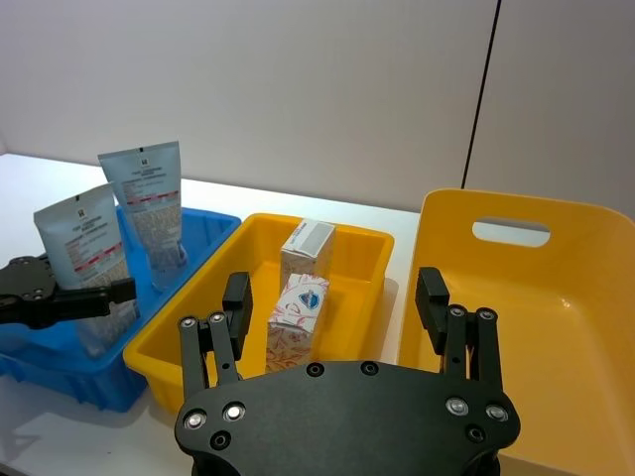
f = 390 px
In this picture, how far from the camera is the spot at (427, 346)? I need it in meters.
0.389 meters, roughly.

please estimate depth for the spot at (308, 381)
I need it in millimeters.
Approximately 117 millimeters.

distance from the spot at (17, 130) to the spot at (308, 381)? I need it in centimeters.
Looks like 96.3 centimeters.

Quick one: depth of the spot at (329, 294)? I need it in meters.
Maybe 0.456 meters.

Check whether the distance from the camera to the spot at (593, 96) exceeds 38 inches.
no

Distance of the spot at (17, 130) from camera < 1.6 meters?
yes

